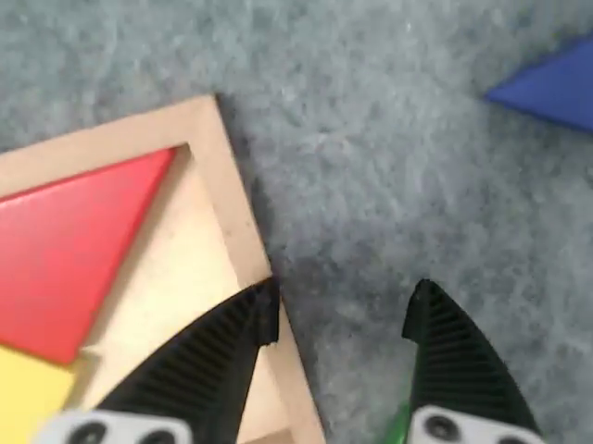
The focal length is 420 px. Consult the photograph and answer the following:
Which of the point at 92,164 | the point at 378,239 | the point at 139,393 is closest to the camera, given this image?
the point at 139,393

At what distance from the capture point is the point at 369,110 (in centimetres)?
11.6

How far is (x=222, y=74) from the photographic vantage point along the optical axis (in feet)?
0.363

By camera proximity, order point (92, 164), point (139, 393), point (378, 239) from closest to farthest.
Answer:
point (139, 393) → point (92, 164) → point (378, 239)

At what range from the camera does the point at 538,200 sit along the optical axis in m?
0.128

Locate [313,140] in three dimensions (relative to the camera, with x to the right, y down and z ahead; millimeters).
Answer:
(2, -23, 117)

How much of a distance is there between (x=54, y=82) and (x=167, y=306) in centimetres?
6.9

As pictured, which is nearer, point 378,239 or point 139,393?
point 139,393

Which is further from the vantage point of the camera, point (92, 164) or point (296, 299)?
point (296, 299)

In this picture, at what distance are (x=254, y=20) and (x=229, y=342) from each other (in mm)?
81

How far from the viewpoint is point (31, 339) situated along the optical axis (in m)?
0.118

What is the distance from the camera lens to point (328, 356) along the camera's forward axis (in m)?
0.138

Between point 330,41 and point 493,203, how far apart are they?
6.7 cm

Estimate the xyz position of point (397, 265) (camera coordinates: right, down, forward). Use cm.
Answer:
(2.8, 1.4, 13.0)

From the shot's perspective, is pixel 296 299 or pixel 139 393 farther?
pixel 296 299

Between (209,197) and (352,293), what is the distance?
54mm

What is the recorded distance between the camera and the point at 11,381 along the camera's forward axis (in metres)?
0.120

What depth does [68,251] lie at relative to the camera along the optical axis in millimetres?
112

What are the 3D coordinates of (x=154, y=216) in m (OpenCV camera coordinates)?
(-0.043, -0.002, 0.120)

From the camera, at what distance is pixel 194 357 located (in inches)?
3.63

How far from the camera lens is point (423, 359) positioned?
0.304 feet

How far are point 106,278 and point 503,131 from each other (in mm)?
119

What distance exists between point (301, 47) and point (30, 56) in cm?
6.9
